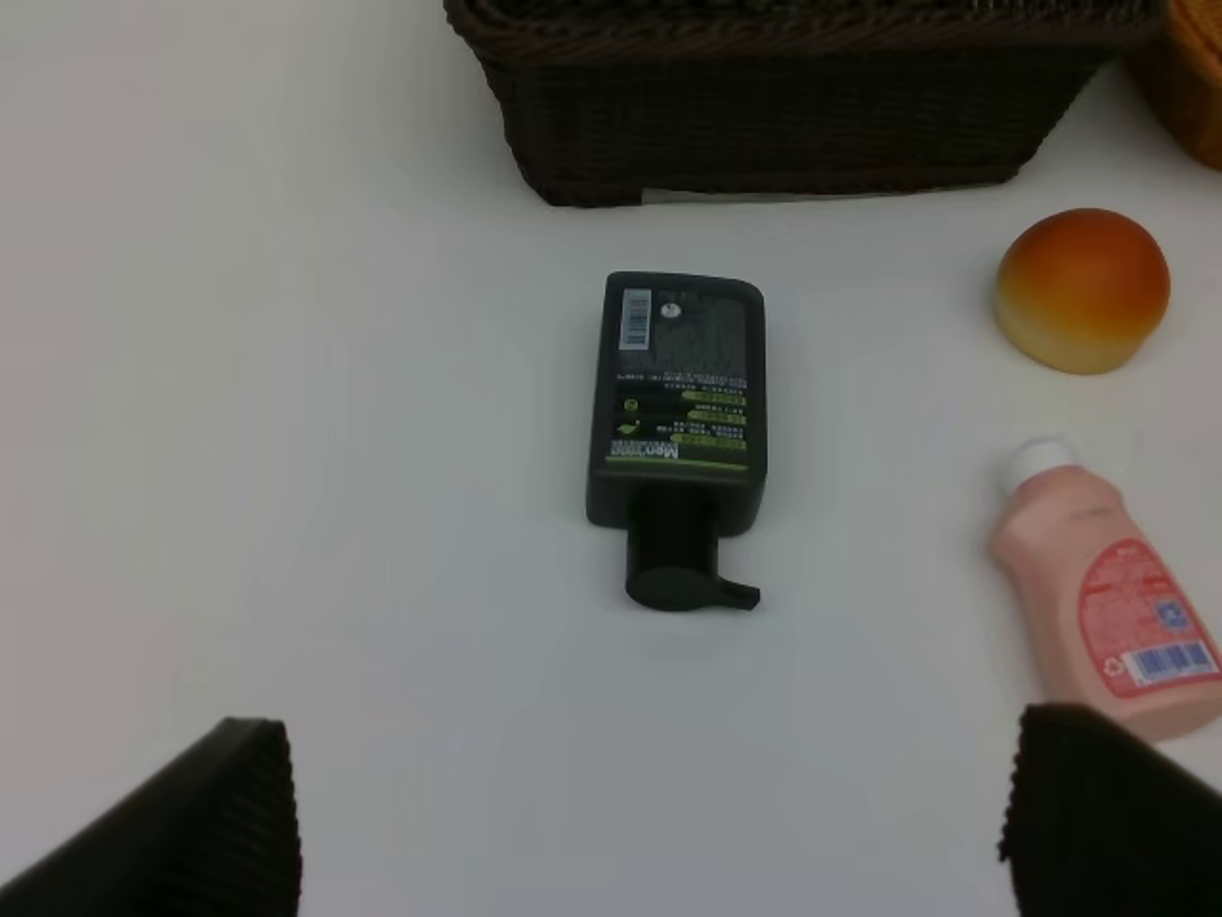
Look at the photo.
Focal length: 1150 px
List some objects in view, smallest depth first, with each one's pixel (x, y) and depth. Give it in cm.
- pink bottle: [1112, 631]; 37.9 cm
- black pump bottle: [678, 451]; 40.7 cm
- brown bread bun: [1081, 291]; 46.0 cm
- dark brown wicker basket: [604, 102]; 47.0 cm

